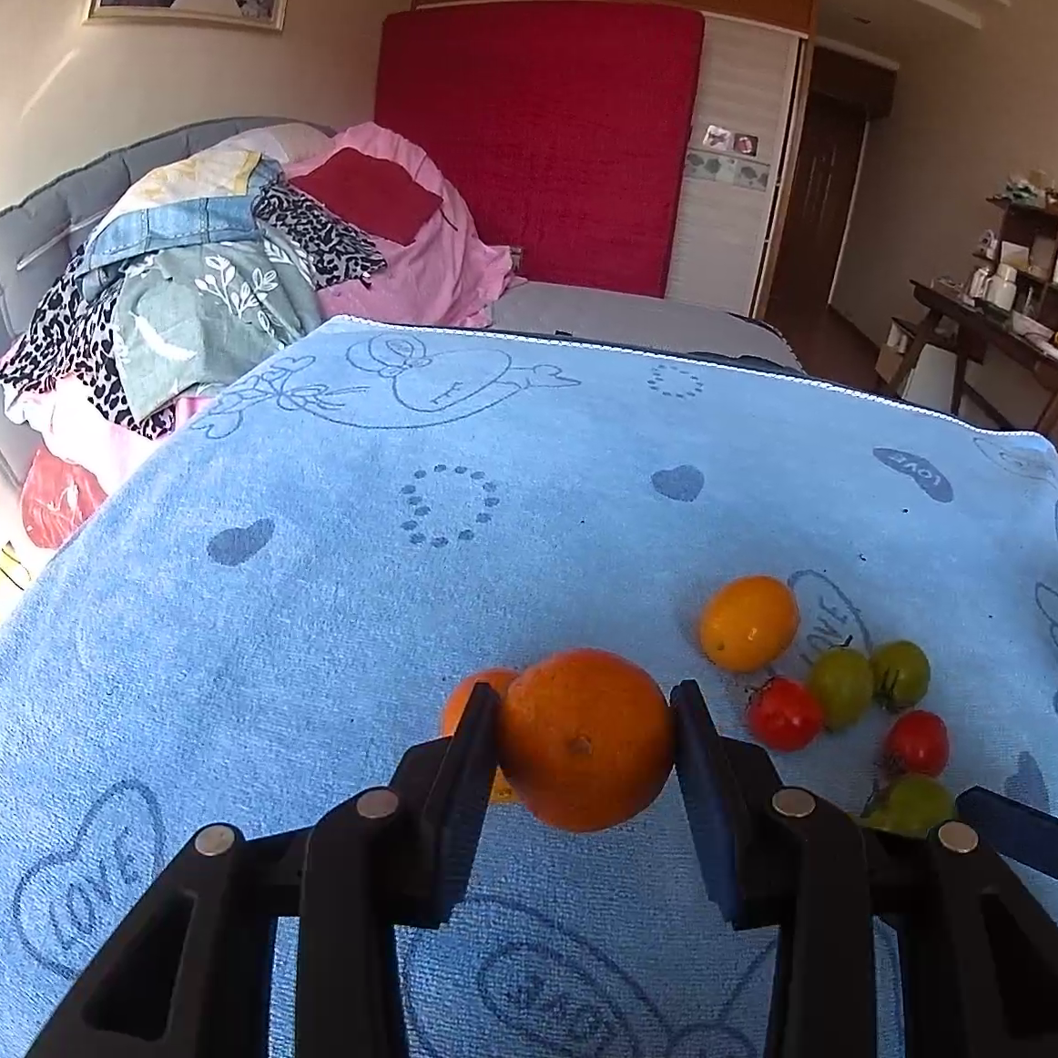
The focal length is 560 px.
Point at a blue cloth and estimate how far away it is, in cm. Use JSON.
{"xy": [391, 513], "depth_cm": 26.5}
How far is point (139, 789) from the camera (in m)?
0.132
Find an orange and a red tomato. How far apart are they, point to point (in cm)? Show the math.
Orange: pixel (583, 718), depth ≈ 10.6 cm
Red tomato: pixel (785, 718), depth ≈ 18.3 cm
Offset in the image plane ≈ 7.5 cm
Depth offset = 18.3 - 10.6 = 7.7 cm
Distance = √(offset in the image plane² + depth offset²) = √(7.5² + 7.7²) = 10.7 cm
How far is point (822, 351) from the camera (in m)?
3.302
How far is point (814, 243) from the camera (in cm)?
449.0
